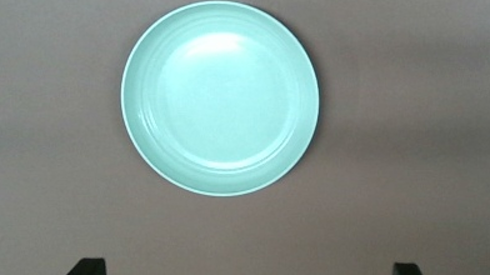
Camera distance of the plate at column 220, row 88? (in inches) 19.9 inches
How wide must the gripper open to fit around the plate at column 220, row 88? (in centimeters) 19.9 centimeters
